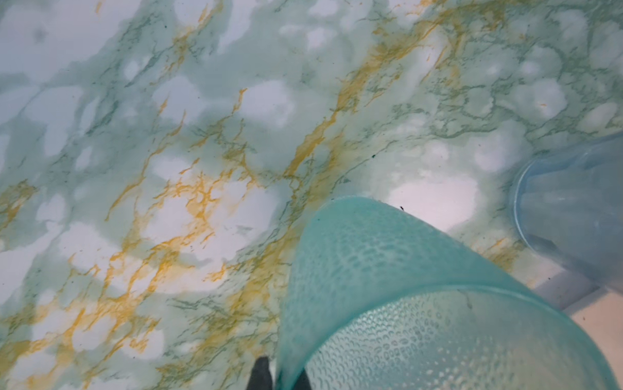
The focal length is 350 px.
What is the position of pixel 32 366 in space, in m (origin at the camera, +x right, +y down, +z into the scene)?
(-0.177, 0.101, 0.207)

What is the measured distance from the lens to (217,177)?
0.684 feet

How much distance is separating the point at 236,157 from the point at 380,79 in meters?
0.097

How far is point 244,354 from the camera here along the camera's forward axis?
0.212 meters

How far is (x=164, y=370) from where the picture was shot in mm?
211

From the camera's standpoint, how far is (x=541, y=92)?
0.214 meters

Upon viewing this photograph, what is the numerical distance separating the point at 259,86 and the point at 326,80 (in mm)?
41

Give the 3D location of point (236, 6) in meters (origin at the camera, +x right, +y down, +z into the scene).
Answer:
(-0.047, -0.109, 0.206)

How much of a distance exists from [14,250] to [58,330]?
5.6 centimetres

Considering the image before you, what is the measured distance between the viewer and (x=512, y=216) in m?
0.216

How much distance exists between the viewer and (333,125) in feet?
0.690

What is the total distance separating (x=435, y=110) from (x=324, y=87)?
6.6 cm

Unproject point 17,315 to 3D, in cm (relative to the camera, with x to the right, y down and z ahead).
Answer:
(-18.8, 7.2, 20.6)

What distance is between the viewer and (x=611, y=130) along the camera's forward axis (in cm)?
21.7

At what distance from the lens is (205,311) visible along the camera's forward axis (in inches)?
8.29

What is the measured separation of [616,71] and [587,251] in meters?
0.117

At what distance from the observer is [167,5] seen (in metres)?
0.204

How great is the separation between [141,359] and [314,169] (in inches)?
6.05
